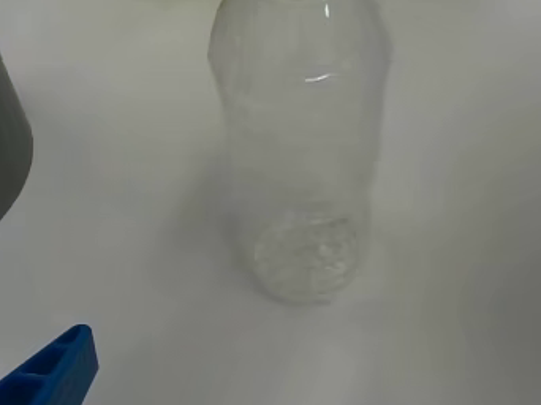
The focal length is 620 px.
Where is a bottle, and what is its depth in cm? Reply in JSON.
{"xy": [301, 64], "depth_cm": 19.2}
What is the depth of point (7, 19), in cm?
45.2
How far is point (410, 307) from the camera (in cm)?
32.4
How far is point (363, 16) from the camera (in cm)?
19.6
